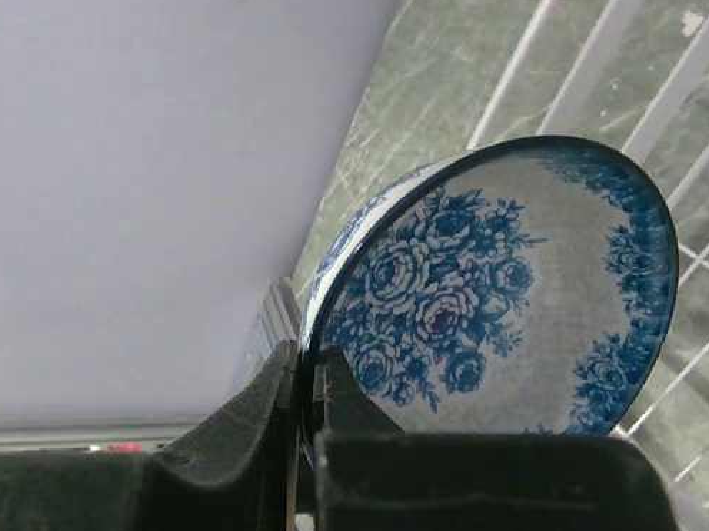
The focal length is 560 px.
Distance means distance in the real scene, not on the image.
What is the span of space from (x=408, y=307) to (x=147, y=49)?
0.49 metres

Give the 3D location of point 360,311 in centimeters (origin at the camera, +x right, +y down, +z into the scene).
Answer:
(0.2, 1.3, 16.2)

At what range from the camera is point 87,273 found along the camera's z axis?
674mm

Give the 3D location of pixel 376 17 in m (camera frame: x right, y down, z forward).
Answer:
(0.023, -0.266, 0.611)

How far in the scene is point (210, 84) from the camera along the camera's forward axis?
59.1cm

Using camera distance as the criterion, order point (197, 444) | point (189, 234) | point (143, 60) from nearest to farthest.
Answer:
point (197, 444) < point (143, 60) < point (189, 234)

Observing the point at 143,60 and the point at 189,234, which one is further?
the point at 189,234

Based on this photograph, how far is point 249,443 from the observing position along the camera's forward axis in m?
0.08

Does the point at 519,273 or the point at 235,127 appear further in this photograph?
the point at 235,127

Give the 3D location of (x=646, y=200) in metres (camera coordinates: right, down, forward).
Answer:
(0.085, -0.019, 0.165)

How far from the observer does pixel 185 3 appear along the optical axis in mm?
537

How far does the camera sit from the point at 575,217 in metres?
0.17

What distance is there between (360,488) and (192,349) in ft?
2.69

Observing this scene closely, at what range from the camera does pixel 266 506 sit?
5.9 cm

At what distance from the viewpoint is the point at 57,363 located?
29.17 inches

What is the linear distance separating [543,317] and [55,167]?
0.56 metres

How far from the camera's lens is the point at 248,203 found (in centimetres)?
69.3

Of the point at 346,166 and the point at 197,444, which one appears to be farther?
the point at 346,166

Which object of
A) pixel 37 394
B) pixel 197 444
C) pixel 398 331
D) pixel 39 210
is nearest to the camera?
pixel 197 444

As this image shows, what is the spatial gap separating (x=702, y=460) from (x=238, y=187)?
540 millimetres

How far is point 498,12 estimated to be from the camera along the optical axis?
0.44m

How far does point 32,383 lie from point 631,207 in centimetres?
80.1

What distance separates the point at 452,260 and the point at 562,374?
60 mm
